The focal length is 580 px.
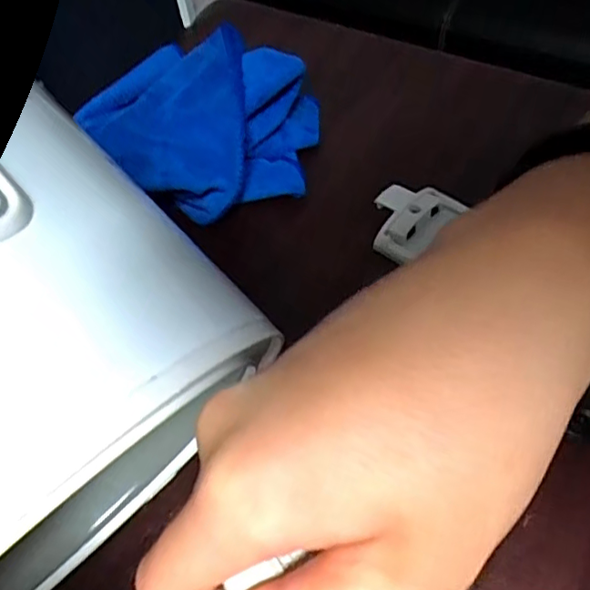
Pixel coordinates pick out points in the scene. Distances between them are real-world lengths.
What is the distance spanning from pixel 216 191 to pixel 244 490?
312 mm

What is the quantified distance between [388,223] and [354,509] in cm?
31.2

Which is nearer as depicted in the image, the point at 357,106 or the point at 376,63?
the point at 376,63

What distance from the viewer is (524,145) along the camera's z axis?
663 mm

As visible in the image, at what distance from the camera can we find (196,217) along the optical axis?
42.9 centimetres

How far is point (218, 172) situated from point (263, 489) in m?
0.31

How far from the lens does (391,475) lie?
0.11 metres

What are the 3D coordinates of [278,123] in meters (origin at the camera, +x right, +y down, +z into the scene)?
(-0.013, -0.134, 0.449)

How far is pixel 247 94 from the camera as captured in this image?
0.42m

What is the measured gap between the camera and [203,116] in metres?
0.39

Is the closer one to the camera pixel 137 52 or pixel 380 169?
pixel 137 52

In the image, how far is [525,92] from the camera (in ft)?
1.80

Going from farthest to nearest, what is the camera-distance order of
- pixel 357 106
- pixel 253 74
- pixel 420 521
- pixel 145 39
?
pixel 357 106 > pixel 145 39 > pixel 253 74 > pixel 420 521

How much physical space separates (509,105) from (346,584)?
0.56 meters

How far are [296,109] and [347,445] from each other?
0.40 meters

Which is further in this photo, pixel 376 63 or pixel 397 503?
pixel 376 63

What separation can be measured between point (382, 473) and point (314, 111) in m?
0.42

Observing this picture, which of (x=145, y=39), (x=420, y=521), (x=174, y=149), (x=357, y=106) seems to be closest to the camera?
(x=420, y=521)

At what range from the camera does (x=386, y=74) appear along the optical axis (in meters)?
0.57

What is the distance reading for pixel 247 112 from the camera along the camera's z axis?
0.42m

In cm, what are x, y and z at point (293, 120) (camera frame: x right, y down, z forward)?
(-0.1, -14.2, 46.8)

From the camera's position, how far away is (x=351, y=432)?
4.53 inches

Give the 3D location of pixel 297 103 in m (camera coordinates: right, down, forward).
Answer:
(0.002, -0.156, 0.469)
